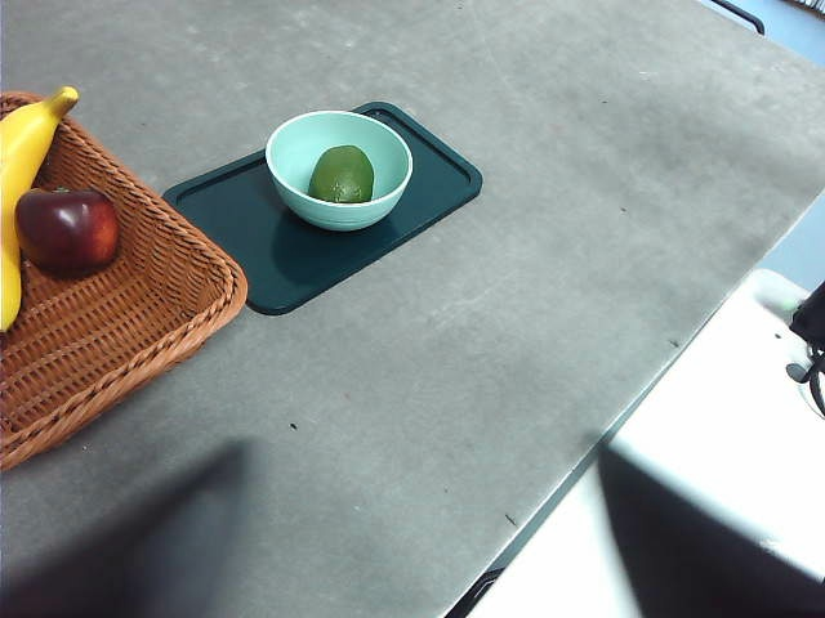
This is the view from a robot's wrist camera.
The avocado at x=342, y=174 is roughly 5 cm across.
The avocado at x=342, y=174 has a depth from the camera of 50 cm.
